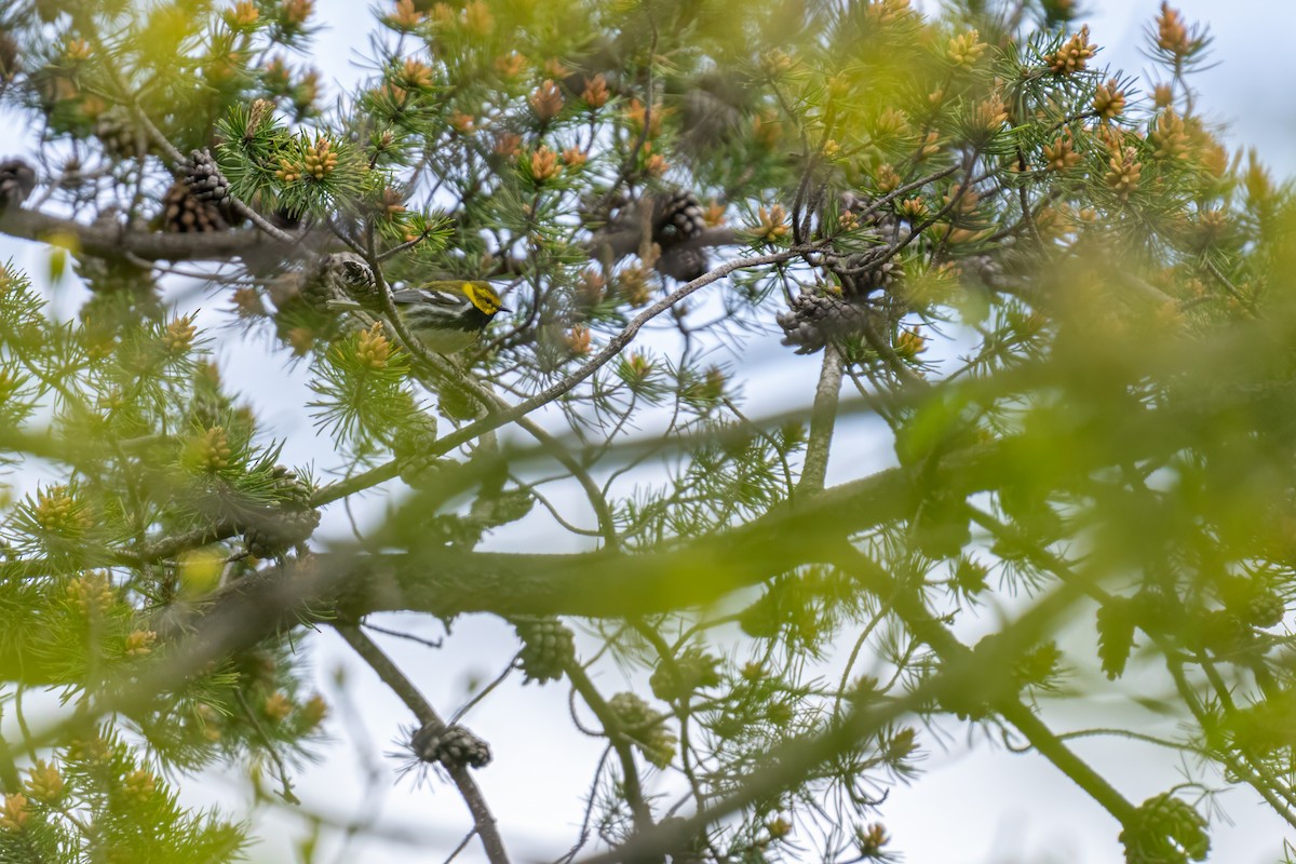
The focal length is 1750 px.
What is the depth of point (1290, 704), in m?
0.499
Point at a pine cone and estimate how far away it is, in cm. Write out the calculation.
Pixel: (818, 322)
Endpoints: (779, 325), (864, 313)
Size in the image = √((864 - 779)² + (325 - 313)²) = 86 px
True size ≈ 4.5 cm
Distance = focal length × true size / size in the image = 1750 × 4.5 / 86 = 91.6 cm
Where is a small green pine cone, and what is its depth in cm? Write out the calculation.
Pixel: (283, 517)
Endpoints: (260, 557), (302, 478)
Size in the image = √((302 - 260)² + (557 - 478)²) = 89 px
True size ≈ 4.2 cm
Distance = focal length × true size / size in the image = 1750 × 4.2 / 89 = 82.6 cm
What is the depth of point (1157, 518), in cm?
48.3
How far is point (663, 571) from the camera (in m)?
0.509
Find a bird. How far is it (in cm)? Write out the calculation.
Pixel: (441, 312)
Endpoints: (328, 306), (510, 311)
Size in the image = √((510 - 328)² + (311 - 306)²) = 182 px
True size ≈ 11.9 cm
Distance = focal length × true size / size in the image = 1750 × 11.9 / 182 = 114.4 cm
